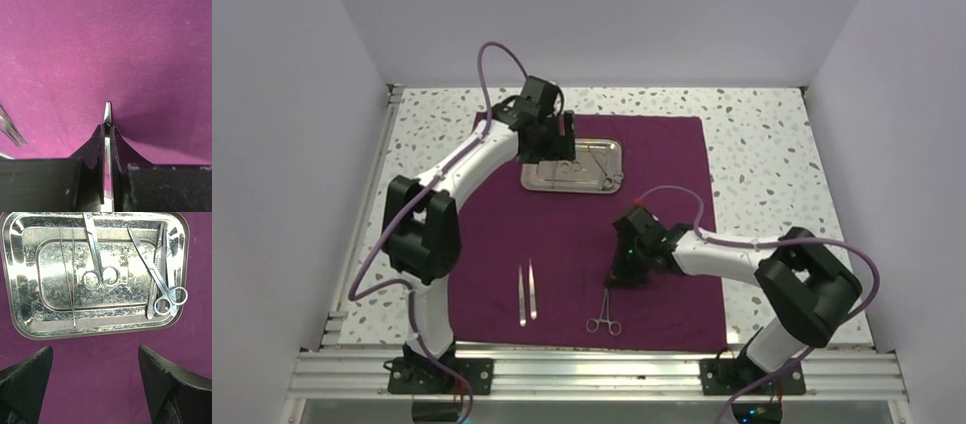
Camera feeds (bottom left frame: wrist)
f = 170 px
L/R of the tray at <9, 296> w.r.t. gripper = left
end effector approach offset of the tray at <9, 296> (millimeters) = 89
